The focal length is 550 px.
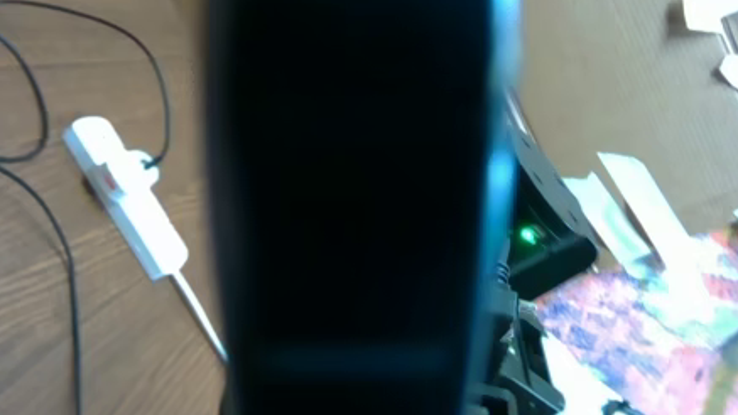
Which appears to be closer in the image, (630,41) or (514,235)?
(514,235)

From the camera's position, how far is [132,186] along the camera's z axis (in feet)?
1.992

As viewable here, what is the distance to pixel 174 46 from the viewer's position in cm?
90.9

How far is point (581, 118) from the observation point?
34.53 inches

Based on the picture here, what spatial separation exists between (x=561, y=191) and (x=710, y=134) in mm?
742

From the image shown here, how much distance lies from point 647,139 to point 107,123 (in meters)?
0.780

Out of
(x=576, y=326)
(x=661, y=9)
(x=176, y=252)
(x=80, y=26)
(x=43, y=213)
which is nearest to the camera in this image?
(x=43, y=213)

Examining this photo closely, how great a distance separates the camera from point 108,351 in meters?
0.556

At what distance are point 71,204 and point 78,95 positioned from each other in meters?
0.159

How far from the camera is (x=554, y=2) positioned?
0.836 metres

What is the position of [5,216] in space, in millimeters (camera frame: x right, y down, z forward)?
(-351, 9, 513)

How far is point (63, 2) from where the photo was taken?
27.81 inches

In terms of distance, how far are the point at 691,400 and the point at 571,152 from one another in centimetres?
50.2

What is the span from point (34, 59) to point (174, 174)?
226 mm

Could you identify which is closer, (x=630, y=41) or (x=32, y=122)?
(x=32, y=122)

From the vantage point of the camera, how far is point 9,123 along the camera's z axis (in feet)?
1.827

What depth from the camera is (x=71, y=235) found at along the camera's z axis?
22.51 inches

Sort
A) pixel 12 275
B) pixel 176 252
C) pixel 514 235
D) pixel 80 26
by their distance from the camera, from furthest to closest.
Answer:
pixel 80 26, pixel 176 252, pixel 12 275, pixel 514 235

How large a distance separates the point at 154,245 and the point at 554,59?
646 millimetres

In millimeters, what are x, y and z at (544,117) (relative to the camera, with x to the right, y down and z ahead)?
(280, -145, 888)

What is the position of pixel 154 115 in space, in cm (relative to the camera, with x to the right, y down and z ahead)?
(-31.3, -13.4, 78.6)

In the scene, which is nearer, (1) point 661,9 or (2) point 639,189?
(1) point 661,9

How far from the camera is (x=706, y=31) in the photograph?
80.4 cm
